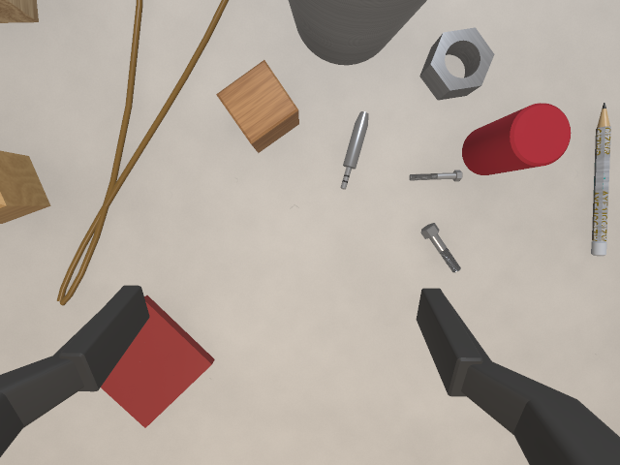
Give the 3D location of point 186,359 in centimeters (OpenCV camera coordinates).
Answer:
(-7.8, 8.1, 20.0)

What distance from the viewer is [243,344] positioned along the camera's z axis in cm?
20.7

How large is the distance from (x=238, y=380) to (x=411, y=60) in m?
0.232

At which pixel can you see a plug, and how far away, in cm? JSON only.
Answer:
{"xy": [355, 146], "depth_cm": 19.0}

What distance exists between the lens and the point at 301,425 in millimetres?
213

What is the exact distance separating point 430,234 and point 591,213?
0.363 feet

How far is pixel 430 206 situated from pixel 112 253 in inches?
8.05

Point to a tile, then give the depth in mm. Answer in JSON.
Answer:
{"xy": [156, 367], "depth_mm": 200}

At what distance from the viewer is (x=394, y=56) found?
0.194 metres

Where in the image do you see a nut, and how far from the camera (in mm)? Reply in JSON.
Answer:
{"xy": [471, 60], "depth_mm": 188}

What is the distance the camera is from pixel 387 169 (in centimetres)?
20.0

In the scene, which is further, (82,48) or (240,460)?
(240,460)

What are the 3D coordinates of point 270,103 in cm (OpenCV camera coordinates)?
(-2.0, -6.7, 16.5)

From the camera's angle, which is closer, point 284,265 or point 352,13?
point 352,13

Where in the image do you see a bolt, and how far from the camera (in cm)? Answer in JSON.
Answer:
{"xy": [440, 246], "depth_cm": 19.7}

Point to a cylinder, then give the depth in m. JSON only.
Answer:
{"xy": [518, 140], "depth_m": 0.152}

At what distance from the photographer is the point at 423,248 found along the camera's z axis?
0.205 metres

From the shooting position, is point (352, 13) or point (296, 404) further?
point (296, 404)

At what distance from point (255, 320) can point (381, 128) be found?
0.481 feet

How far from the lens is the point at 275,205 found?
0.200 m

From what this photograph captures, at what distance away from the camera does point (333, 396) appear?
21.2cm

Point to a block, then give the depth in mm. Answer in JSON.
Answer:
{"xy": [260, 107], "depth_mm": 165}

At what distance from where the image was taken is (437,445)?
216 millimetres
